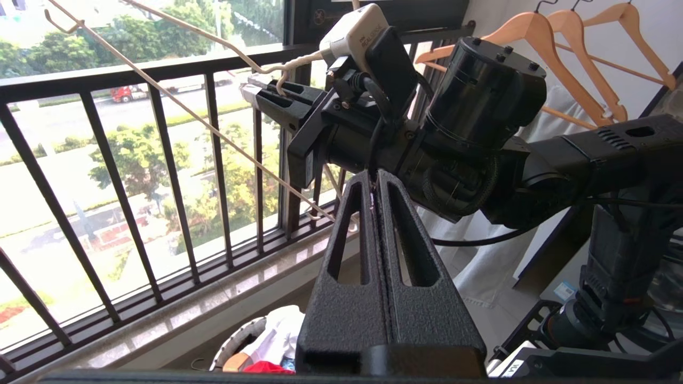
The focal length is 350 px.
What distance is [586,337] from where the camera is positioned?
2.009 ft

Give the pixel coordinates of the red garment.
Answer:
[264, 367]

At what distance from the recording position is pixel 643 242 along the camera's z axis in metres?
0.425

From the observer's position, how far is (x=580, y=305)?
62.0cm

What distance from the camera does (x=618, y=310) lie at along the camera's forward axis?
0.537 meters

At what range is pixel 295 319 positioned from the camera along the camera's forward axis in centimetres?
116.6

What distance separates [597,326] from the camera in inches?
23.57

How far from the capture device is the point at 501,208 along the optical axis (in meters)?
0.277
